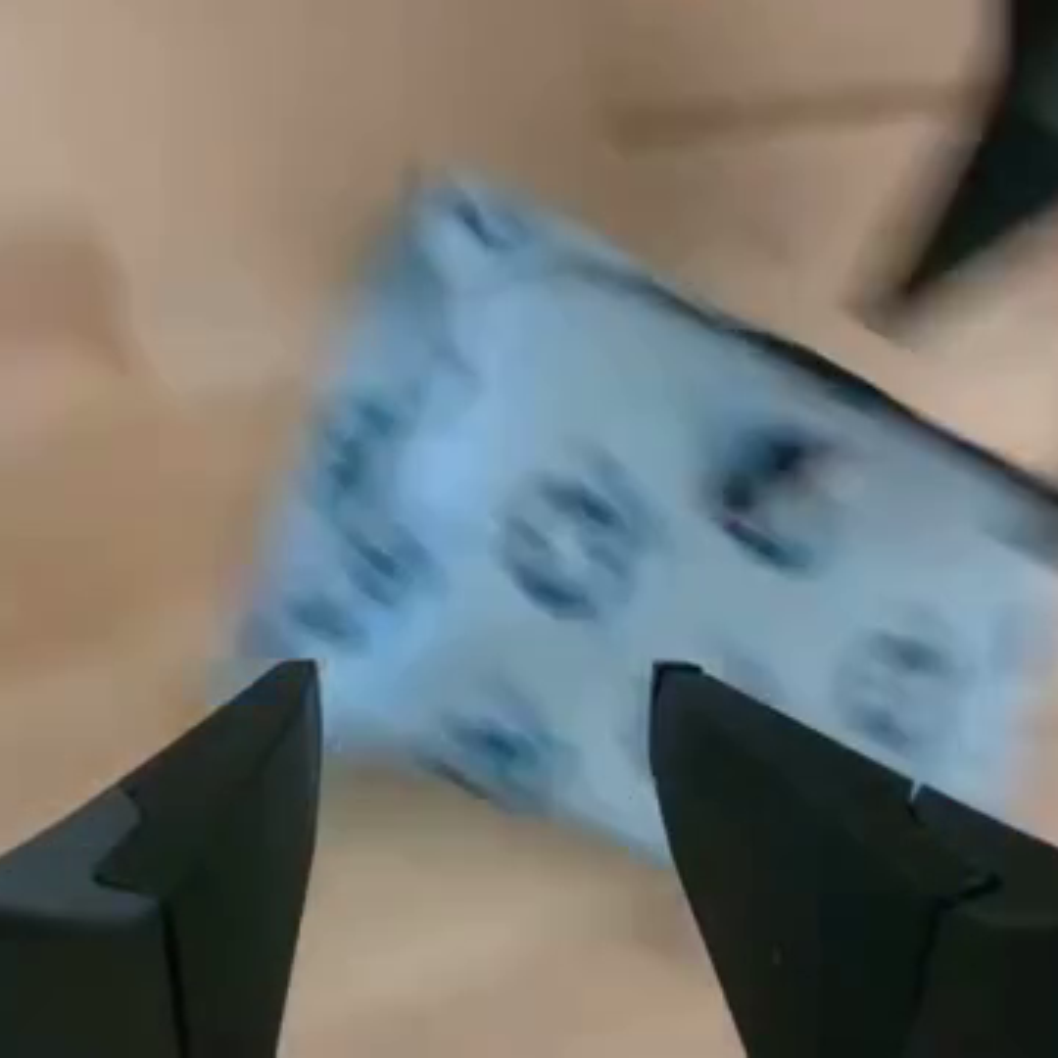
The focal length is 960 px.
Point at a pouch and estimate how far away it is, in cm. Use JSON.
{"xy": [659, 574], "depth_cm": 19.1}
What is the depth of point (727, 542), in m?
0.192
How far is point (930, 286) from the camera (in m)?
0.213
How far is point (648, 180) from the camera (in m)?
0.248
